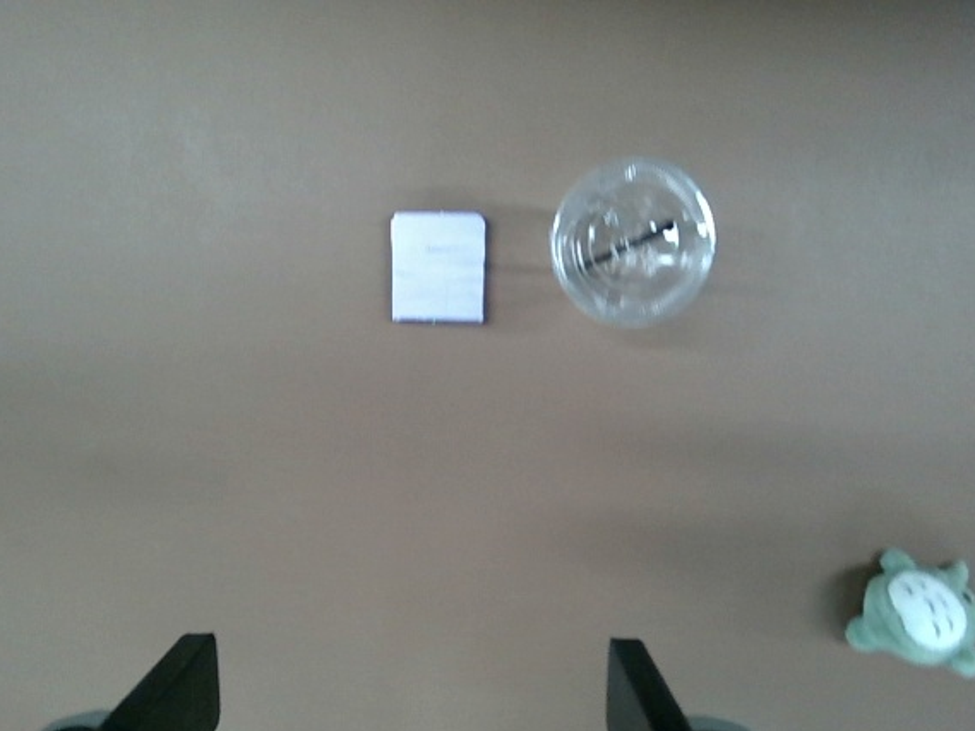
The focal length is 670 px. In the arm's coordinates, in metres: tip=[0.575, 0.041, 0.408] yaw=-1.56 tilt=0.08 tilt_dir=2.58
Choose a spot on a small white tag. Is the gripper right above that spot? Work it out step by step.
Small white tag: at (437, 247)
Where the gripper would land: (466, 397)
Gap right in the image ≈ -0.023 m
Gap up in the image ≈ 0.124 m
Image right, in the arm's axes = (cos(yaw), sin(yaw)) = (cos(-1.56), sin(-1.56)) = (0.011, -1.000)
Image up, in the arm's axes = (-sin(yaw), cos(yaw)) = (1.000, 0.011)
Move = gap right × image right + gap up × image up = -0.023 × (0.011, -1.000) + 0.124 × (1.000, 0.011) = (0.124, 0.024) m
Target = tip + move = (0.575, 0.041) + (0.124, 0.024) = (0.699, 0.065) m
Length of the move = √(0.124² + 0.024²) = 0.126 m
Lined up (within 0.02 m)? 0.126 ≥ 0.02, so no
